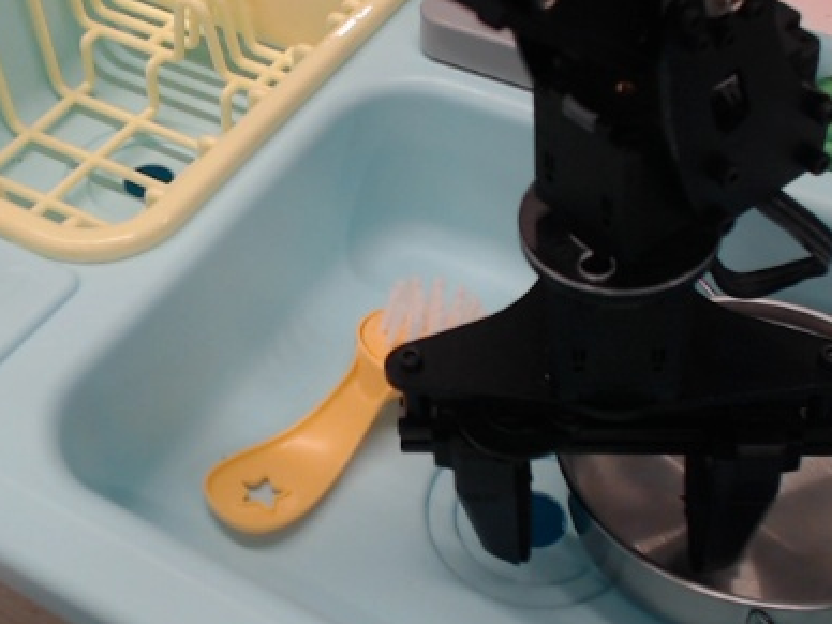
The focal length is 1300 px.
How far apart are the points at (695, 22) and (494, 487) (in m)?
0.139
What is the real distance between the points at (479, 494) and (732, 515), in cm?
5.9
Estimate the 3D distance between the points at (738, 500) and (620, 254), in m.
0.088
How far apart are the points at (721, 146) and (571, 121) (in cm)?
2.7
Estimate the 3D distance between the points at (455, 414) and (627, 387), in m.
0.042
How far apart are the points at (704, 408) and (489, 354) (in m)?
0.051
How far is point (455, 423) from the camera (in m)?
0.300
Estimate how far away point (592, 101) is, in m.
0.229
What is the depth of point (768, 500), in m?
0.297
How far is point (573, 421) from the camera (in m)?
0.301
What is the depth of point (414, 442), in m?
0.310
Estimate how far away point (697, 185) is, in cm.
22.5
